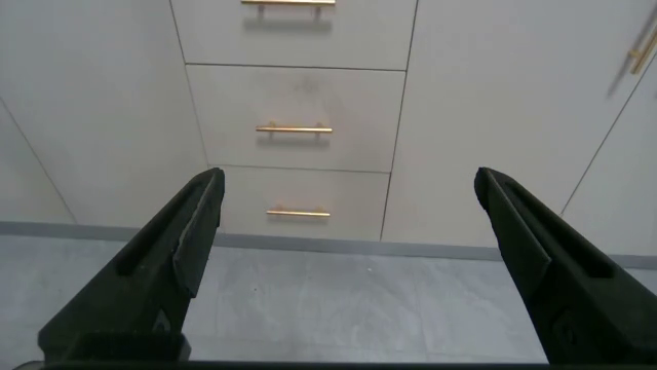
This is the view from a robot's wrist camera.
range to the spot at pixel (161, 15) (mm): 552
range to the spot at pixel (383, 198) (mm): 792
range to the spot at pixel (310, 142) (mm): 697
range to the spot at pixel (500, 156) (mm): 707
range to the spot at pixel (596, 180) (mm): 746
range to the spot at pixel (106, 76) (mm): 628
the spot at pixel (35, 39) camera distance (mm): 591
the spot at pixel (35, 39) distance from the spot at pixel (596, 180) (mm): 1158
